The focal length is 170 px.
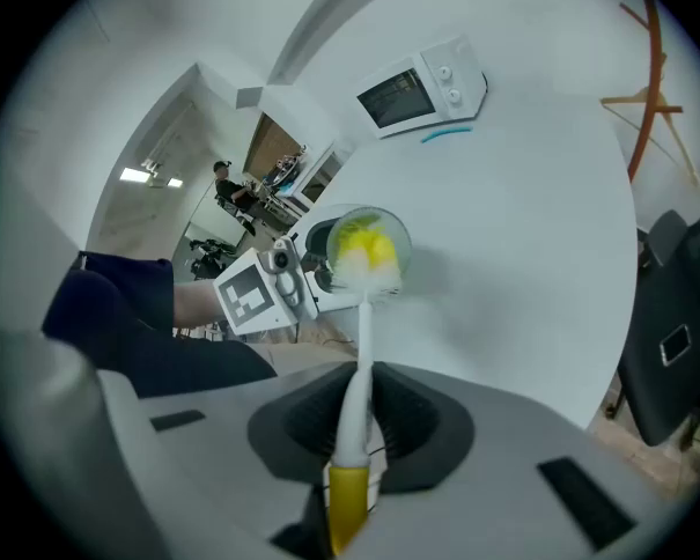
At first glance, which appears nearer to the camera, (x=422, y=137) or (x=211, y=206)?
(x=422, y=137)

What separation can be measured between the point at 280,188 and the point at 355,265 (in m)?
1.529

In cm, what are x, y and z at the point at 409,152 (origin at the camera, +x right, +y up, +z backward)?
(18.9, 42.1, -47.5)

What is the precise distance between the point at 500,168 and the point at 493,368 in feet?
1.288

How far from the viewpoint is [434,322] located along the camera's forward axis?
0.260 m

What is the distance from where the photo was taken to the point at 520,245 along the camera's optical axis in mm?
204

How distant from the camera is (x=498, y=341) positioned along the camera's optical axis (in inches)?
7.41

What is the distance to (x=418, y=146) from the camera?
0.457 meters

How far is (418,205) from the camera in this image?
0.371 metres

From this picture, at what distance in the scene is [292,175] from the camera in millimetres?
1222

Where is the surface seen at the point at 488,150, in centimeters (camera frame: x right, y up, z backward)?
(33.2, 31.3, -28.7)

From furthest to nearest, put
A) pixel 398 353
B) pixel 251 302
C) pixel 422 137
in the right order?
pixel 422 137, pixel 398 353, pixel 251 302

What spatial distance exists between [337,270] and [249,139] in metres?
3.062

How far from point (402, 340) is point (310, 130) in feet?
5.899

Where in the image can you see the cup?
(387,227)

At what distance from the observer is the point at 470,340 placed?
0.704 feet

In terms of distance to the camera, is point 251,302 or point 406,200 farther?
point 406,200

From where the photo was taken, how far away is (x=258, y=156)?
7.537 ft
